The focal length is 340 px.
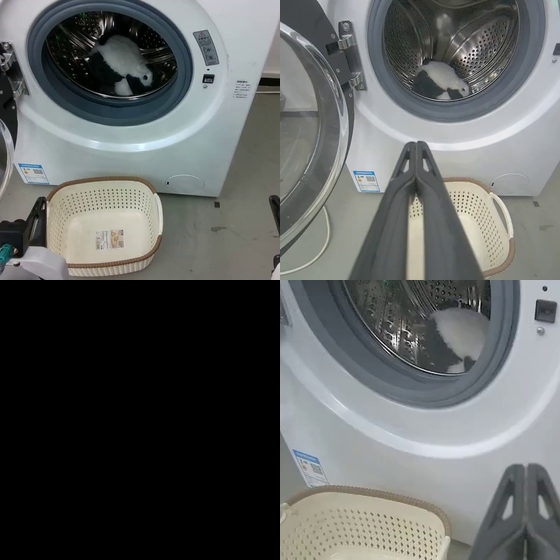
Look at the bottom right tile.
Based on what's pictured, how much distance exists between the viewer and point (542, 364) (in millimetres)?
386

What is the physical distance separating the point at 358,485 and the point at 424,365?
10.62 inches

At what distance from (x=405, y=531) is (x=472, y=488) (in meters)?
0.172

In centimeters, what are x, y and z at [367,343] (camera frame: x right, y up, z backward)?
(-8.0, 12.3, -61.5)

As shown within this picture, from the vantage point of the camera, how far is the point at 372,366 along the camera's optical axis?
1.914 ft

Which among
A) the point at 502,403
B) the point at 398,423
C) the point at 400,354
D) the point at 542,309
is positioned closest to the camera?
the point at 542,309

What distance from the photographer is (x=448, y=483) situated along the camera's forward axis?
571mm

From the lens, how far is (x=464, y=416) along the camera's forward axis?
0.499 m

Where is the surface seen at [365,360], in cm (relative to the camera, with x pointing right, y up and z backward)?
(-8.0, 9.2, -58.8)

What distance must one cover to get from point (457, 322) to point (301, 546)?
503 mm

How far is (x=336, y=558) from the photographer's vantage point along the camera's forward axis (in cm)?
70.2

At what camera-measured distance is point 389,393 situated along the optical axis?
565 mm

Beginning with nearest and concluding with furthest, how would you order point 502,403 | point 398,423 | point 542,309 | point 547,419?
point 542,309, point 547,419, point 502,403, point 398,423

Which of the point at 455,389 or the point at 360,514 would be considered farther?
the point at 360,514

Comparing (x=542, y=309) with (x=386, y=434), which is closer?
(x=542, y=309)

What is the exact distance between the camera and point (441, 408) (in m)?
0.521

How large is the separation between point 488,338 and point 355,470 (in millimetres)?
404

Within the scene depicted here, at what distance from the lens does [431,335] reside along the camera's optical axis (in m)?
0.710

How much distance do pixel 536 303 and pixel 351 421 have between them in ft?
1.247

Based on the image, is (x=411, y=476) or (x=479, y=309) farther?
(x=479, y=309)

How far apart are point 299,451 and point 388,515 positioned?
24.9 cm

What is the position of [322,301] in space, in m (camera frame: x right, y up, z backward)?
(-0.136, 0.171, -0.568)

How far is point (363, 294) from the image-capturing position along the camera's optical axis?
638 millimetres
